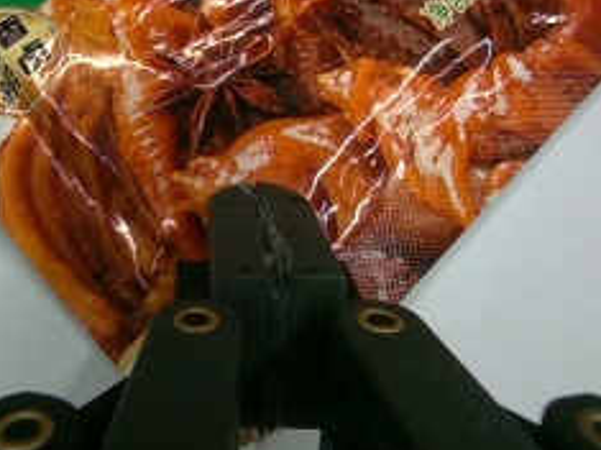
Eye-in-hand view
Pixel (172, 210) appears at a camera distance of 11.2 cm.
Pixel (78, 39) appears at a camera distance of 11.6 cm.
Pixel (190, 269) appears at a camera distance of 8.9 cm.
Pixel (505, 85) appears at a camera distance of 13.2 cm.
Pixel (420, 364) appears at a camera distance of 6.7 cm.
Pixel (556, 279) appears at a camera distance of 12.7 cm.
